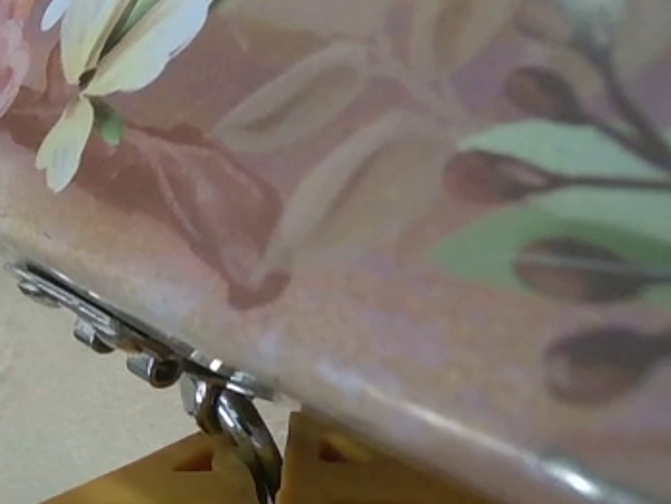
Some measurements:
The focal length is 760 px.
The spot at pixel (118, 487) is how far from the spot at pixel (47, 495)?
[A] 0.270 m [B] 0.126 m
B
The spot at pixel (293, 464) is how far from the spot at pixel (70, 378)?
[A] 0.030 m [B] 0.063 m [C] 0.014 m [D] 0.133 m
D
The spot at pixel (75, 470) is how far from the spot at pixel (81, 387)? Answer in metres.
0.020 m.
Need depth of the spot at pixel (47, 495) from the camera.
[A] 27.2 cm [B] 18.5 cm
B
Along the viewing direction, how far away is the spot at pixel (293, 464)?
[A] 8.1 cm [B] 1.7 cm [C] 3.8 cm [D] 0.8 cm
A
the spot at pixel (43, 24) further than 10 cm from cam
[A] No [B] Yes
A
